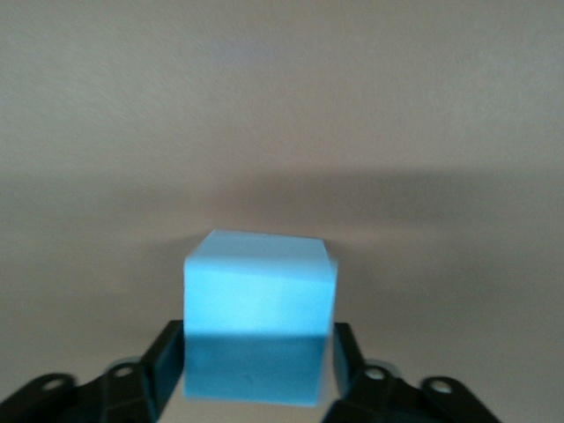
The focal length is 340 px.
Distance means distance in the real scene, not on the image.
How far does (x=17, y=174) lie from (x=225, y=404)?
0.584 feet

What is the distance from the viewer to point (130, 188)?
0.181 metres

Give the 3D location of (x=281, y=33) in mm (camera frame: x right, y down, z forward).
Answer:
(-1, -88, 167)

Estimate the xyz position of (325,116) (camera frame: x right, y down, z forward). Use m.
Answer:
(0.021, -0.050, 0.176)

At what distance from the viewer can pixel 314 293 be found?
0.135 m

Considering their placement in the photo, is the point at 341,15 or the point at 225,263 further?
the point at 341,15

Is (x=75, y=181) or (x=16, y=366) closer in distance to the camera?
(x=75, y=181)

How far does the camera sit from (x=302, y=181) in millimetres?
183

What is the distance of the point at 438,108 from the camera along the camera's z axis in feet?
0.578

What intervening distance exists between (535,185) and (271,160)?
0.145 m

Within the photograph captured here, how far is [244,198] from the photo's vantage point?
184 mm

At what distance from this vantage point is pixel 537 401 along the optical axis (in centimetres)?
21.6

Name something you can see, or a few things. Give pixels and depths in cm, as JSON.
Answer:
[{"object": "blue block", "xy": [257, 304], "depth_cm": 13.5}]

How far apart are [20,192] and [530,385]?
0.322m

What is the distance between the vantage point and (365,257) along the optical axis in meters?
0.193

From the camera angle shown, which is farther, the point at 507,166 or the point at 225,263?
the point at 507,166

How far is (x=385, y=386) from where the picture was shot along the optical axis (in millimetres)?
106

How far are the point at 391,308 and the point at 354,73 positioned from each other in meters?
0.133
